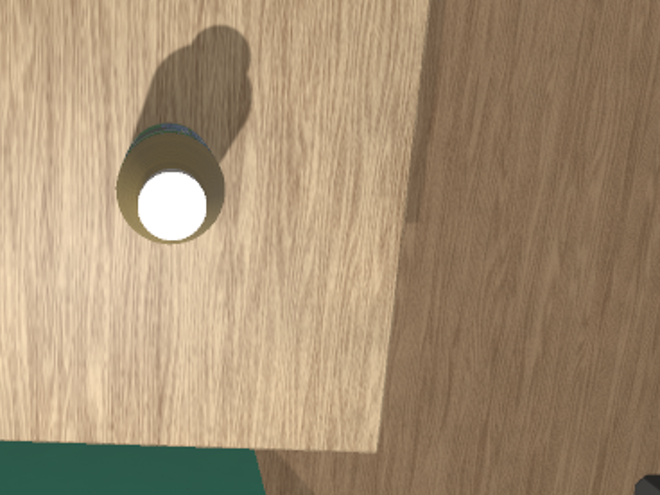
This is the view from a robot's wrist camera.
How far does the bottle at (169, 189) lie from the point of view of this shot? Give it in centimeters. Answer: 36.2
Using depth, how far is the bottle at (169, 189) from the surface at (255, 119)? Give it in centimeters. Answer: 18.3
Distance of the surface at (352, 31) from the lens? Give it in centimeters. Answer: 53.7
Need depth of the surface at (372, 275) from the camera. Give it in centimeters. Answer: 57.0
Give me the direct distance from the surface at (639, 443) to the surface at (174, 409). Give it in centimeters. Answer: 123.7
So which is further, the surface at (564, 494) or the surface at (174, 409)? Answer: surface at (564, 494)
